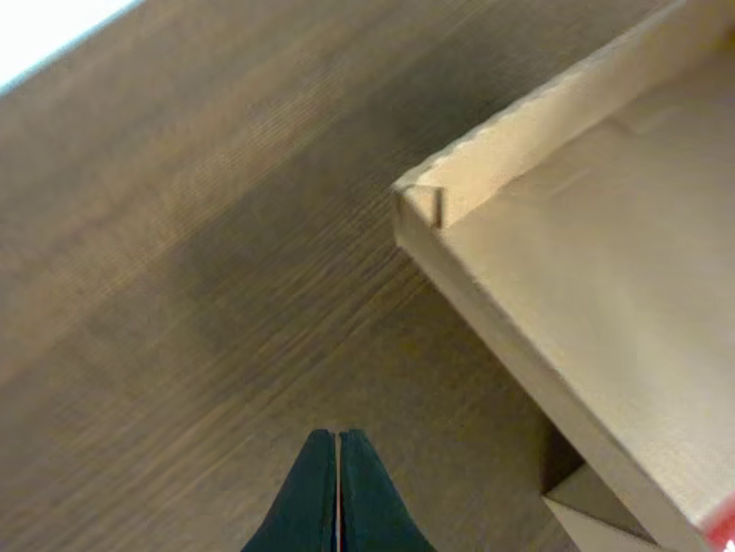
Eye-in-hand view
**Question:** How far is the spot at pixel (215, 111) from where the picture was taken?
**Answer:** ~29.5 cm

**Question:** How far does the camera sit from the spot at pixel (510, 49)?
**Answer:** ~31.7 cm

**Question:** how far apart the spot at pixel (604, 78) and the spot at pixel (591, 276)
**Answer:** ~8.0 cm

